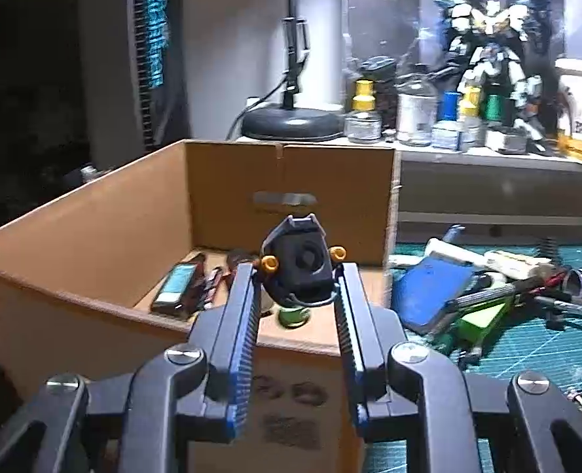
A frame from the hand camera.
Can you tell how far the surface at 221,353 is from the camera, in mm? I'd estimate 85 mm.
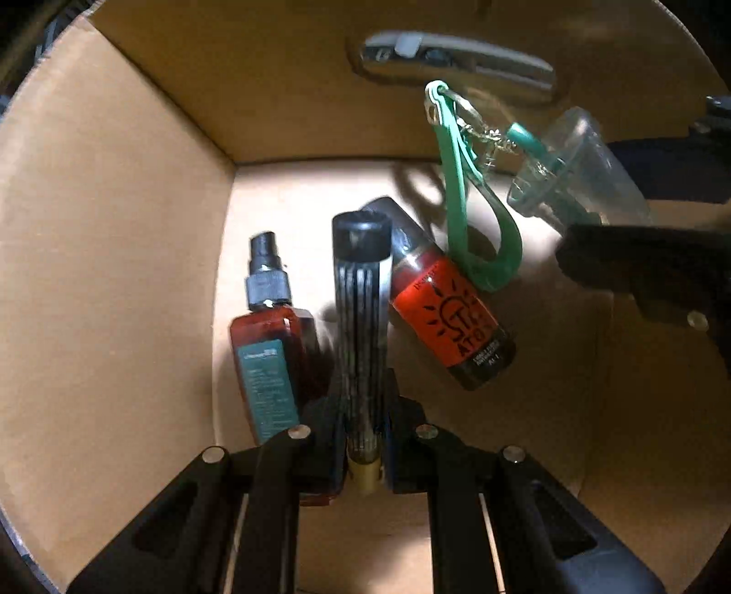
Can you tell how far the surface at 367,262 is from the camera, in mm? I'd estimate 64 mm.
